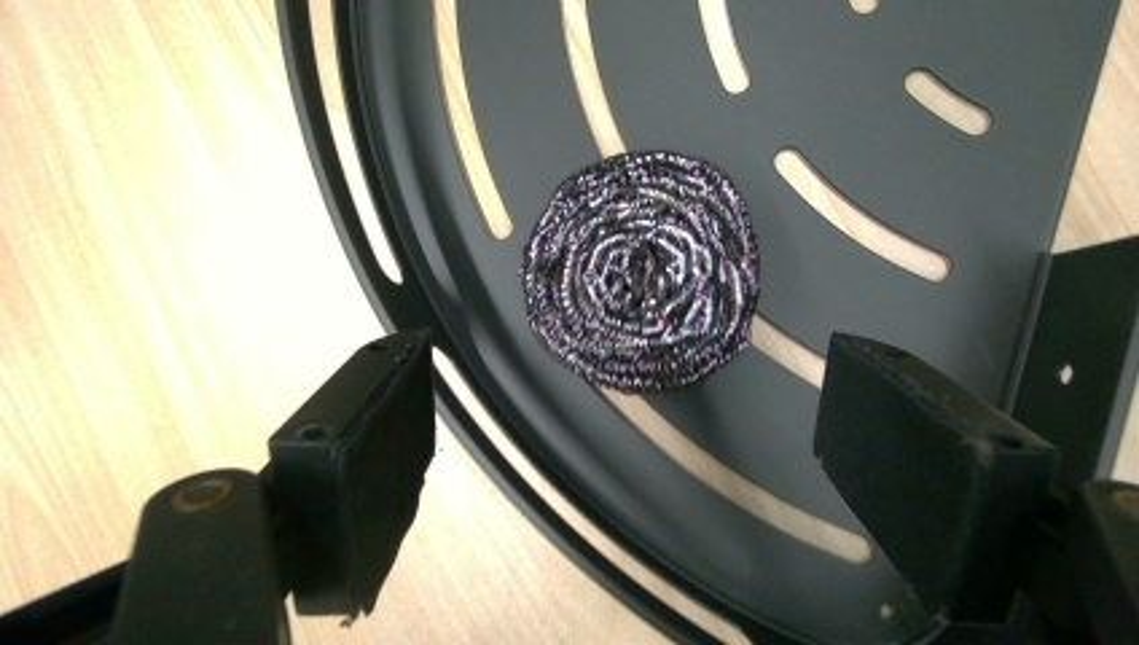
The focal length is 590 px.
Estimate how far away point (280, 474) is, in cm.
6.6
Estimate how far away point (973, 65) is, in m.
0.16
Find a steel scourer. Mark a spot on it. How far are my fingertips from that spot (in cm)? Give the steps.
Where the fingertips would meet: pixel (614, 356), depth ~ 11.2 cm
Steel scourer: pixel (643, 272), depth ~ 13.1 cm
Ahead = object depth - fingertip depth = 13.1 - 11.2 = 1.9 cm
Right of the fingertips ~ 0.8 cm
Down from the fingertips ~ -1.8 cm
Straight-line distance = sqrt(ahead**2 + right**2 + down**2) = sqrt(1.9**2 + 0.8**2 + (-1.8)**2) = 2.7 cm
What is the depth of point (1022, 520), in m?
0.07
